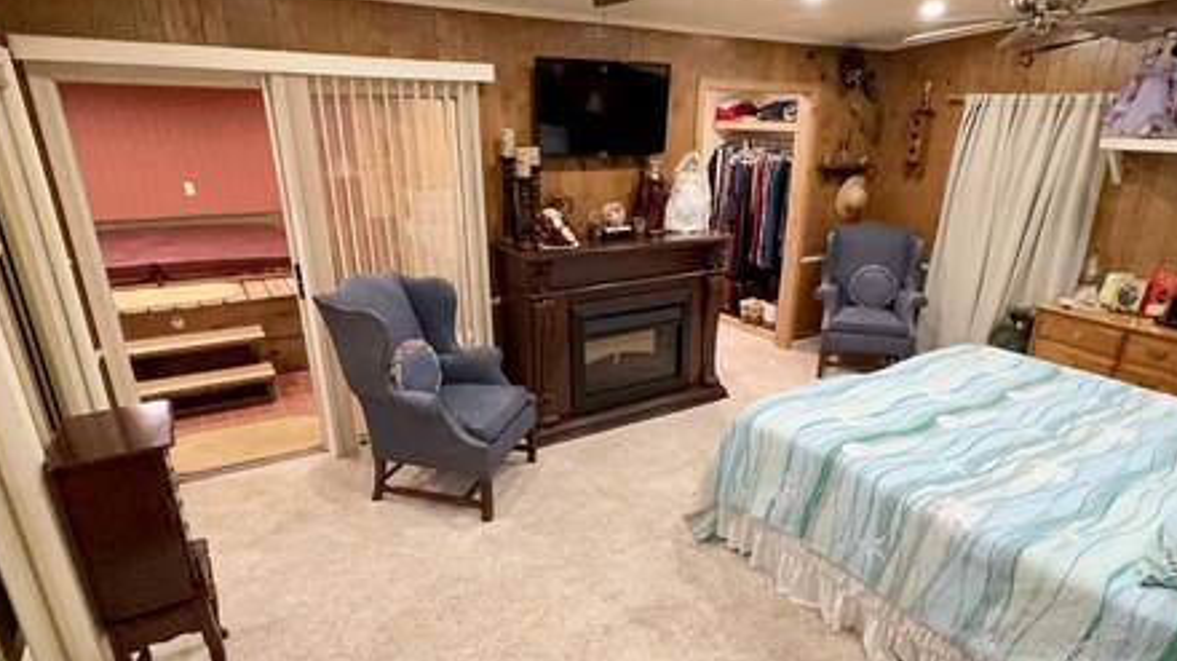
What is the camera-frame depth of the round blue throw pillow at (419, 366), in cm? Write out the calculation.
Opposite edges: (415, 339), (415, 392)
Actual size across the view ≈ 24.6 cm
Size in the image = 392 - 339 = 53 px
Focal length ≈ 640 px
Depth = focal length * actual size / size in the image = 640 * 24.6 / 53 = 297.1 cm
